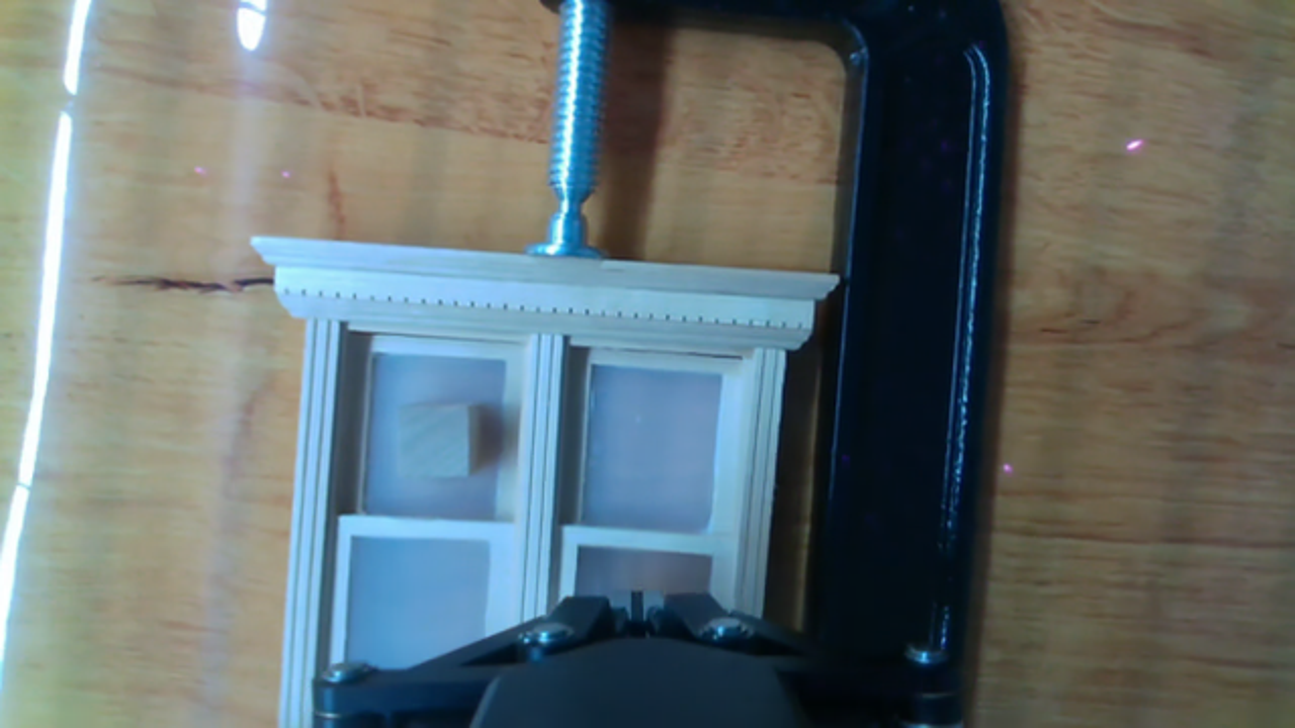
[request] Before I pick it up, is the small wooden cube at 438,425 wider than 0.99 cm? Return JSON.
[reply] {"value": true}
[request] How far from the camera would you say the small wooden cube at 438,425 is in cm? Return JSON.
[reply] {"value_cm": 25.5}
